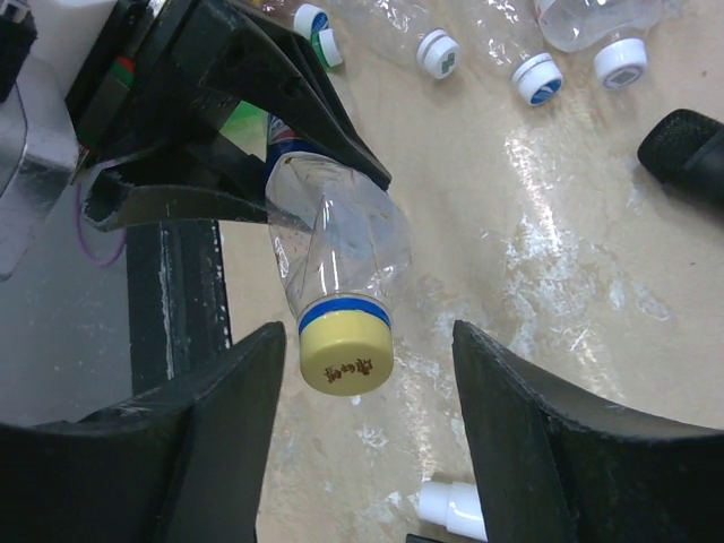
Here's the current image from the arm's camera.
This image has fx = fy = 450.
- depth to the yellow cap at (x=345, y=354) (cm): 13.3
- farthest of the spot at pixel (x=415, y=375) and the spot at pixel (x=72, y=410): spot at pixel (x=72, y=410)
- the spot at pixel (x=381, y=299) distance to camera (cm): 14.9
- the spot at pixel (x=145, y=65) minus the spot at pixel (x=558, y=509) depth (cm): 5.5
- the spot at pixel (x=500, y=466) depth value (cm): 9.9
